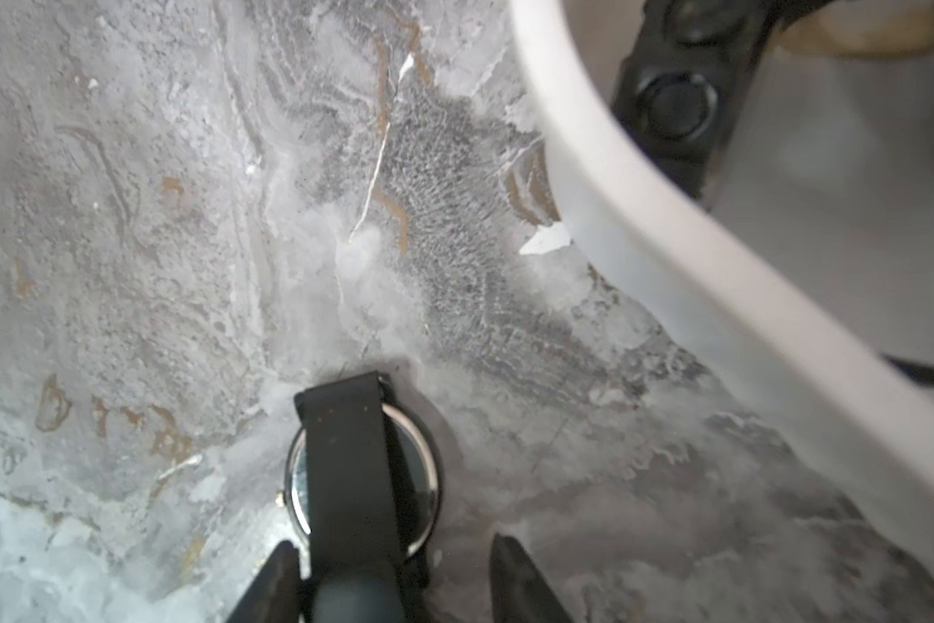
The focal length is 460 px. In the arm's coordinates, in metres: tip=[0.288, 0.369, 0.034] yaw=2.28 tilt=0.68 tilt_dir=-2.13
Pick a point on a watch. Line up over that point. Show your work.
Watch: at (361, 468)
Spot straight below the gripper: (403, 566)
Gap right in the image ≈ -0.009 m
Gap up in the image ≈ 0.017 m
Image right, in the arm's axes = (cos(yaw), sin(yaw)) = (cos(2.28), sin(2.28)) = (-0.651, 0.759)
Image up, in the arm's axes = (-sin(yaw), cos(yaw)) = (-0.759, -0.651)
Move = gap right × image right + gap up × image up = -0.009 × (-0.651, 0.759) + 0.017 × (-0.759, -0.651) = (-0.007, -0.018) m
New position = tip + move = (0.288, 0.369) + (-0.007, -0.018) = (0.281, 0.351) m
Length of the move = √((-0.007)² + (-0.018)²) = 0.019 m
Lined up before moving (within 0.02 m)? 0.019 < 0.02, so yes
